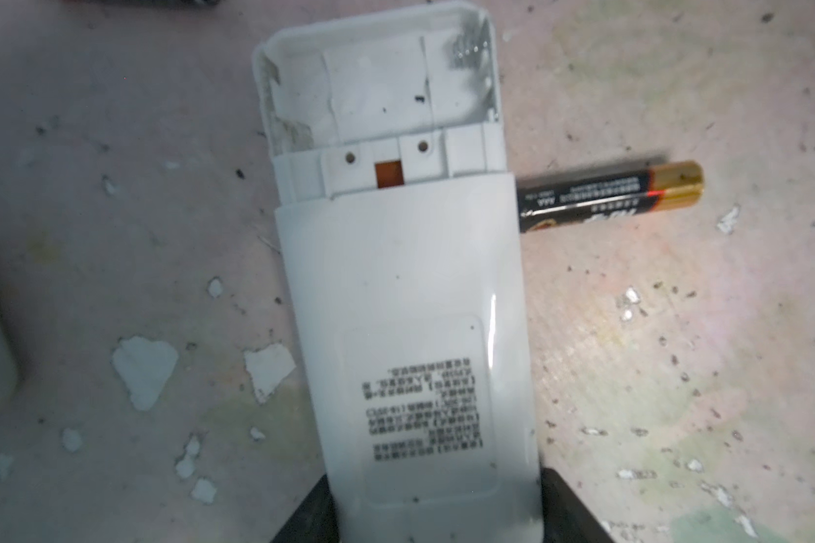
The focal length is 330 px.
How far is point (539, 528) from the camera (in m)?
0.082
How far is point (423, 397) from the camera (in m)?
0.074
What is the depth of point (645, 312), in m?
0.086
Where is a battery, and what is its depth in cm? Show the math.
Position in the image: (609, 195)
Edges: (606, 164), (614, 216)
Size in pixels = sqrt((614 - 606)^2 + (216 - 164)^2) = 53 px
Physical size: about 1.3 cm
Distance from the camera = focal length * physical size / size in pixels = 330 * 1.3 / 53 = 8.1 cm
